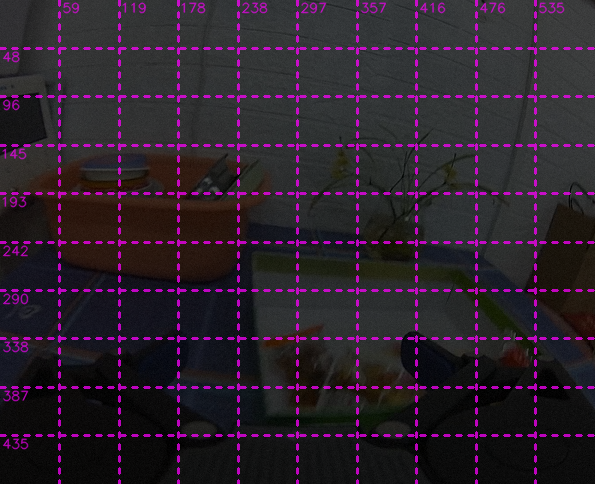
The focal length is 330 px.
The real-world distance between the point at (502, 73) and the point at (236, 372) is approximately 72.8 cm.
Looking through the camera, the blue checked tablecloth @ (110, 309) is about 32.2 cm away.
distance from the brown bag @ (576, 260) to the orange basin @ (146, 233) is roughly 88.0 cm
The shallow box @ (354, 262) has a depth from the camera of 37.6 cm.
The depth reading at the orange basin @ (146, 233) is 34.5 cm.
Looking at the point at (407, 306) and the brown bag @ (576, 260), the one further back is the brown bag @ (576, 260).
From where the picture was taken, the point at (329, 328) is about 36.4 cm away.
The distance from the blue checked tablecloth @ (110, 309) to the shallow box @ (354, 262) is 28.4 cm.
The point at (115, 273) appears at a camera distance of 38.9 cm.
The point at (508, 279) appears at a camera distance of 58.1 cm.
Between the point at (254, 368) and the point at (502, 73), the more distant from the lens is the point at (502, 73).
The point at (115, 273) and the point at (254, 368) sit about 23.7 cm from each other.
